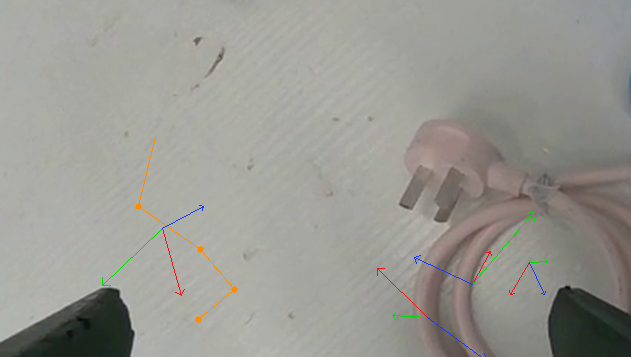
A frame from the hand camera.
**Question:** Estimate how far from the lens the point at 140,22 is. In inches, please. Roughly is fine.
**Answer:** 15

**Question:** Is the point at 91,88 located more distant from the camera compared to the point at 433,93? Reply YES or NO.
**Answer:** YES

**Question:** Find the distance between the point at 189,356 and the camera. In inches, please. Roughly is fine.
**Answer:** 14

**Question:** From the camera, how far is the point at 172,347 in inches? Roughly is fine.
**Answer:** 14

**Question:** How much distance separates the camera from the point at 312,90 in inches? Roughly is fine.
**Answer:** 14

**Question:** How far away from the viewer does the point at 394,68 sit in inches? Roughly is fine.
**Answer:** 13

